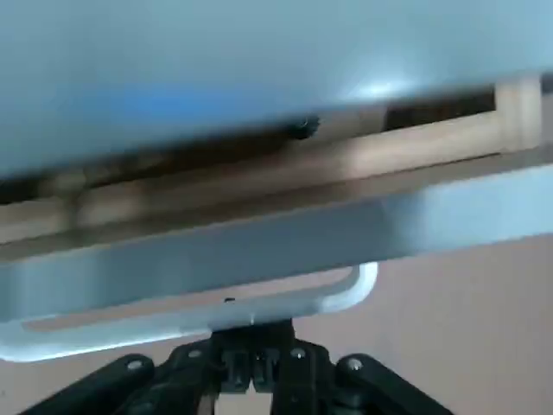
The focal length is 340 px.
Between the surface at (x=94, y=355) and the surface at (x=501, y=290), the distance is 50.9 cm.
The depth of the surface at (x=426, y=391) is 41.5 cm.
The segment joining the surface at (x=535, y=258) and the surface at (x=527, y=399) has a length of 18.2 cm.
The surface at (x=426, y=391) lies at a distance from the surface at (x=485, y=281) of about 15.6 cm.
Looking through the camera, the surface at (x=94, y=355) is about 42.3 cm away.
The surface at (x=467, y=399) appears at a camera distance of 41.5 cm.
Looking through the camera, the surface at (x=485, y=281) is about 39.2 cm away.
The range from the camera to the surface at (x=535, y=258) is 38.6 cm.
